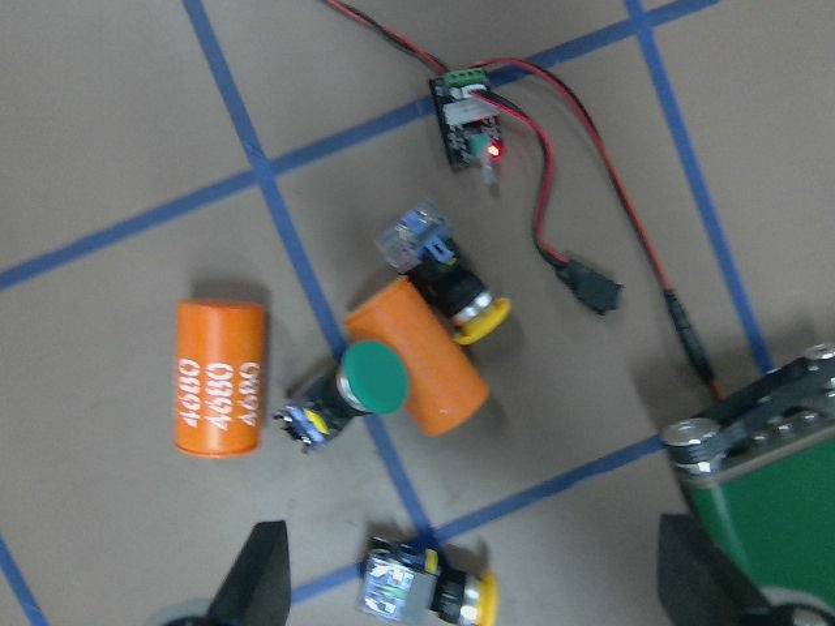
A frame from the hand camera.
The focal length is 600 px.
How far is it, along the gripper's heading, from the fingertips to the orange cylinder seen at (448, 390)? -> 18 centimeters
